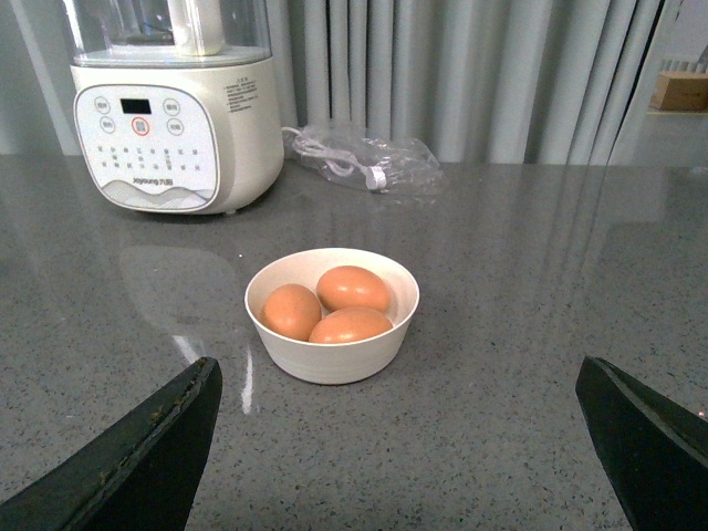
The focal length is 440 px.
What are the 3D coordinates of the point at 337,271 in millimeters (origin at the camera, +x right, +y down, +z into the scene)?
(-13, 0, 337)

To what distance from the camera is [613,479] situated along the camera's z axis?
0.089 m

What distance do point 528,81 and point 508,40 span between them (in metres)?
0.065

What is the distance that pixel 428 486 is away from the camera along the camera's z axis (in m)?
0.228

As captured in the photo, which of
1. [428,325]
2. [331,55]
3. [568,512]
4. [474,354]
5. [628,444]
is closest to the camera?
[628,444]

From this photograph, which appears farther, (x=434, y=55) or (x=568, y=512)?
(x=434, y=55)

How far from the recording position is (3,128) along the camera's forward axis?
0.745 meters

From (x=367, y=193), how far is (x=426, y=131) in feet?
0.670

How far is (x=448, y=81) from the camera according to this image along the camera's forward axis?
2.195ft

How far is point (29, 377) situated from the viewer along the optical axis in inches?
11.65

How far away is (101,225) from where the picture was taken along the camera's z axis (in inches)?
20.03

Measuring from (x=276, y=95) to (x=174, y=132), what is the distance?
15.3 cm

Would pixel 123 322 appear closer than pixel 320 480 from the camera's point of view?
No

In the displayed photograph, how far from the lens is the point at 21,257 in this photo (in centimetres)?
44.2

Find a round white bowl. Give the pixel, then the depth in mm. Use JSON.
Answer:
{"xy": [333, 356], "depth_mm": 263}

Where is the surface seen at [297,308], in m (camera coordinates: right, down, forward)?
(-0.039, 0.025, 0.297)

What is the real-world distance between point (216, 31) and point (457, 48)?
0.361 m

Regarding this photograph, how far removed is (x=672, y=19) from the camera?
0.590 meters

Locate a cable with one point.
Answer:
(360, 160)
